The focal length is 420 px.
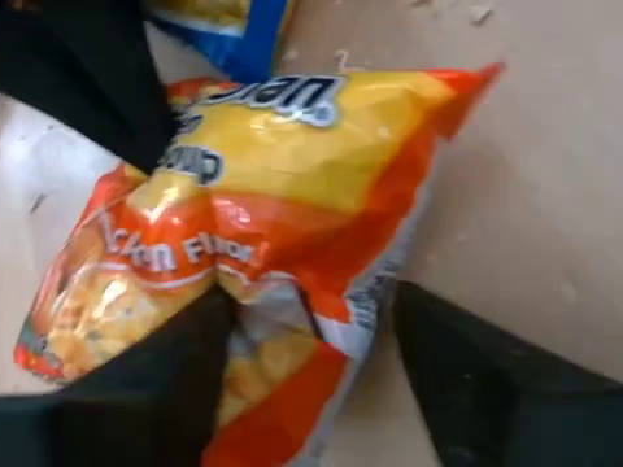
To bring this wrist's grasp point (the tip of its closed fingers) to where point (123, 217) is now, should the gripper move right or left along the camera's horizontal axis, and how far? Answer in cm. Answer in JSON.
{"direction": "left", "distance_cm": 4.7}

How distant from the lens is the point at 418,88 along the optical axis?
0.083 metres

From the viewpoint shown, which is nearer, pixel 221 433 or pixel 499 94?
pixel 221 433

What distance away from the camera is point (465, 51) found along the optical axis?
0.113 meters

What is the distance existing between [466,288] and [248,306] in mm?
54

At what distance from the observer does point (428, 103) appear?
8.3 centimetres

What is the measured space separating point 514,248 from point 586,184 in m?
0.020

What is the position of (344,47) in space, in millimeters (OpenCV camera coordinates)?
(10, -57, 129)

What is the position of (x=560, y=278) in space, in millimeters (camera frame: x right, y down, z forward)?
(54, 10, 97)

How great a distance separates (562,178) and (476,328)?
45 millimetres

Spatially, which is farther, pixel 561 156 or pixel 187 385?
pixel 561 156

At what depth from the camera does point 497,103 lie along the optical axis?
108 mm

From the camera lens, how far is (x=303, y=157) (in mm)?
84

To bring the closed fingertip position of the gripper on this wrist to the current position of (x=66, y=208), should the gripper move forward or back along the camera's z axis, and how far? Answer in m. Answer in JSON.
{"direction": "forward", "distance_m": 0.075}

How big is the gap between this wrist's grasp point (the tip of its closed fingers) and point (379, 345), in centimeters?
2.1

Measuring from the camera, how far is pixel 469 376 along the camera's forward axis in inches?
2.93

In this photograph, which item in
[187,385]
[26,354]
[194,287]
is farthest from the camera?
[26,354]

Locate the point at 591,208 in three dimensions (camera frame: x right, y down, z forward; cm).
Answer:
(6.0, -0.5, 9.6)

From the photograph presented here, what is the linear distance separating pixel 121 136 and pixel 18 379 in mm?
145

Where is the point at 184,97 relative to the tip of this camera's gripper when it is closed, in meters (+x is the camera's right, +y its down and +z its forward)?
(-0.038, -0.059, 0.012)

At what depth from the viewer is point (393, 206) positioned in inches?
3.41

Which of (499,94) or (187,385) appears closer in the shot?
(187,385)

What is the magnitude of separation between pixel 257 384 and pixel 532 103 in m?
0.090

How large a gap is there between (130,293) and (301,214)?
4.5 cm

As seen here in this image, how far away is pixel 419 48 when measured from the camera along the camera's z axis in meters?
0.118

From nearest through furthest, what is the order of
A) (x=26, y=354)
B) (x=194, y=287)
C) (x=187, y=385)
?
(x=187, y=385)
(x=194, y=287)
(x=26, y=354)

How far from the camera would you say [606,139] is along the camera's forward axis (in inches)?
3.81
